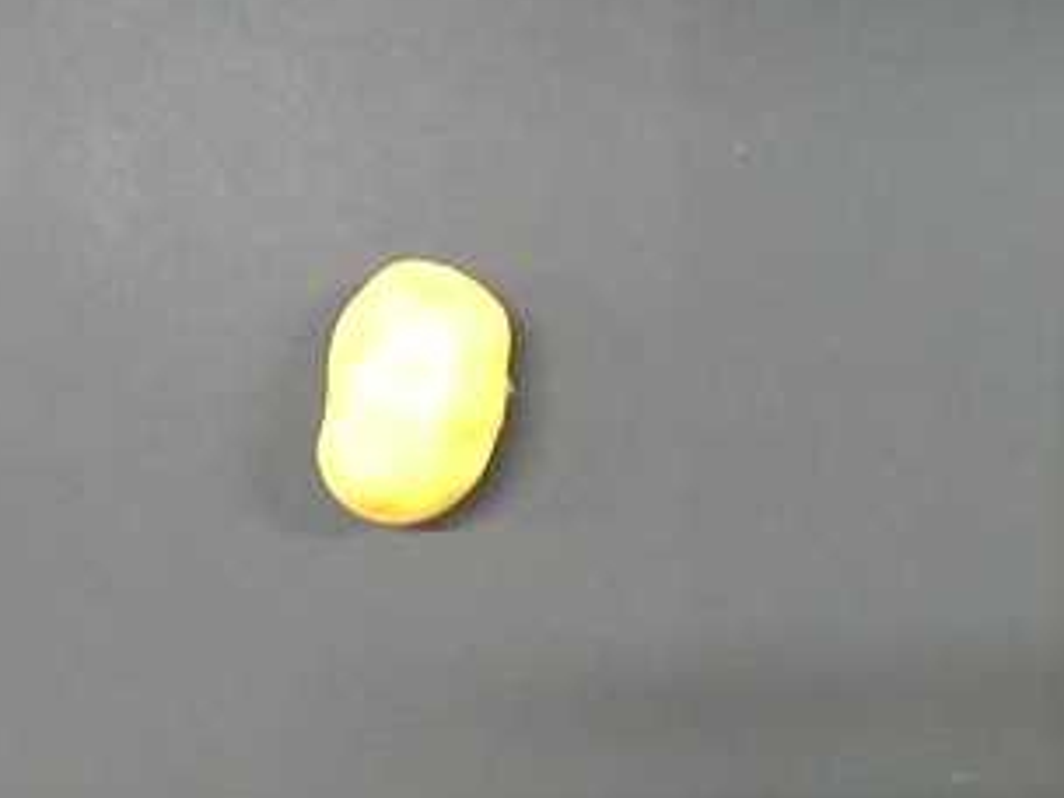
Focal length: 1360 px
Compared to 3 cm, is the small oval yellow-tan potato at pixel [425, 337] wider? yes
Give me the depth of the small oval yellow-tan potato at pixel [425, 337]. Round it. 19 in
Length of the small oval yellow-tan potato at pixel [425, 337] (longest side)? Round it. 4 in
